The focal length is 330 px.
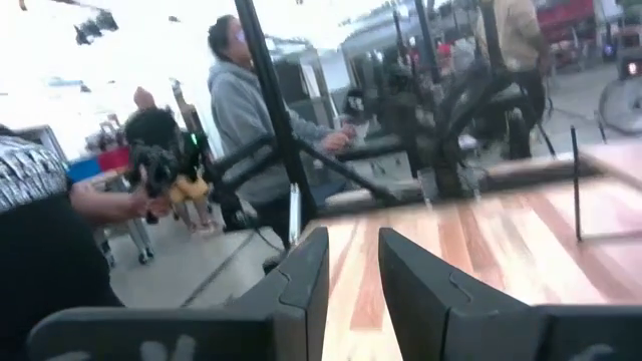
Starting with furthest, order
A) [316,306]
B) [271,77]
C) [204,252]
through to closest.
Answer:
[204,252] → [271,77] → [316,306]

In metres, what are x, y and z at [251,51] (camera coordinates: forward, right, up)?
(0.753, -0.166, 0.303)

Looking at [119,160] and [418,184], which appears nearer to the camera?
[418,184]

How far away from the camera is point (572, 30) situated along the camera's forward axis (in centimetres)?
338.8

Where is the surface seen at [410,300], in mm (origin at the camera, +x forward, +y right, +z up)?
(77, 21, -28)

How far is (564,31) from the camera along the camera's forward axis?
11.222 ft

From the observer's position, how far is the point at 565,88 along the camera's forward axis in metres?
3.584

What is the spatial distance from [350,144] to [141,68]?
12.502ft

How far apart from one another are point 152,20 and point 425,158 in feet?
14.387

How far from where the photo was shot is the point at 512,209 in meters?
0.632

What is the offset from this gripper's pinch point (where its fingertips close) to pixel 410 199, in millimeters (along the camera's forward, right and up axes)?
(676, 201, -21)

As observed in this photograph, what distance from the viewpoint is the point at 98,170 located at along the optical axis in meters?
3.119

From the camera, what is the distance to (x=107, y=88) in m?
4.040

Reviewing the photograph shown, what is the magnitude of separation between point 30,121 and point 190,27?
221.0 centimetres

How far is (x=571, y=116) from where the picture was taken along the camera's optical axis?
3536 millimetres

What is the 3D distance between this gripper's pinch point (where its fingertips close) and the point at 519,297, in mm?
412

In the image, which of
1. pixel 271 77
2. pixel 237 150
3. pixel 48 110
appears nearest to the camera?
pixel 271 77

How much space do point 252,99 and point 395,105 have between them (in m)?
0.630

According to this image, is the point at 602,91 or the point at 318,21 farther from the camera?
the point at 602,91

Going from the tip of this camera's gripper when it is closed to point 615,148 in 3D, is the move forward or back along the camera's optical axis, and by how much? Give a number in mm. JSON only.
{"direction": "forward", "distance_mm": 294}

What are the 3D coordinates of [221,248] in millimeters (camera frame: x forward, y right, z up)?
(3170, -989, -640)

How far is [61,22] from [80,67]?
1.646ft

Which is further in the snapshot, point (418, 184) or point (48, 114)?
point (48, 114)

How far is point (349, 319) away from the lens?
0.465 metres

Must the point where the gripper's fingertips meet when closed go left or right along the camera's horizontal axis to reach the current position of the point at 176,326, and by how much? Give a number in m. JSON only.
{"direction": "left", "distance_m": 0.027}

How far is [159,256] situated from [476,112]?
351.7 cm

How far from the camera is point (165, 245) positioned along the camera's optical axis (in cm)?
370.6
